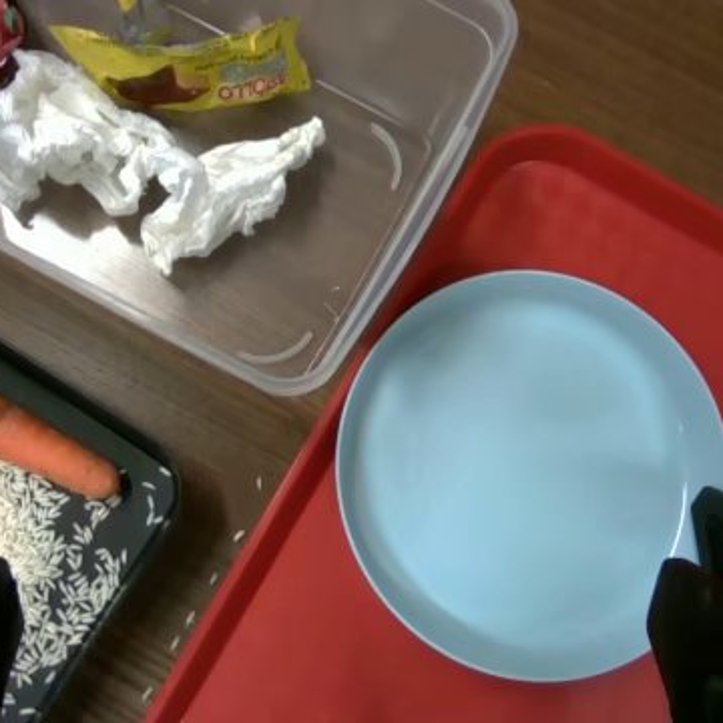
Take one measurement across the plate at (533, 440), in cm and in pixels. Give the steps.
True size: about 18.8 cm
Opposite edges: (434, 646), (614, 294)
Size in the image = sqrt((614 - 434)^2 + (646 - 294)^2) = 395 px
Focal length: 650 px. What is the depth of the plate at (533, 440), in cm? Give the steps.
Distance from the camera = focal length * true size / size in the image = 650 * 18.8 / 395 = 30.9 cm
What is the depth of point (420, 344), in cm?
31.8
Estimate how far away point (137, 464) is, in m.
0.305
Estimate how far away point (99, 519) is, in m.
0.299
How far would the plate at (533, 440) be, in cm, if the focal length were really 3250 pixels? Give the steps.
Distance from the camera = focal length * true size / size in the image = 3250 * 18.8 / 395 = 154.7 cm
